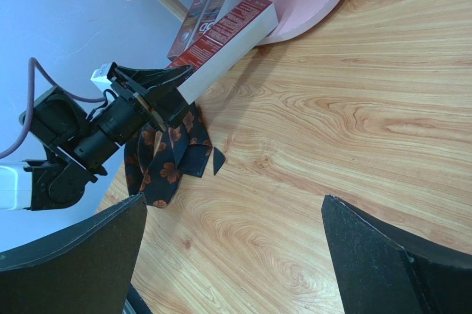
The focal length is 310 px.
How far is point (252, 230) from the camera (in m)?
0.398
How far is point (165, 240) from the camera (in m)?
0.506
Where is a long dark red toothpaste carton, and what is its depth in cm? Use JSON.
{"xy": [249, 22], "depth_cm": 46.1}
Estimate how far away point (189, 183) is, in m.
0.524
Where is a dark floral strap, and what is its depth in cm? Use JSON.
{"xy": [154, 172], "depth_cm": 52.9}
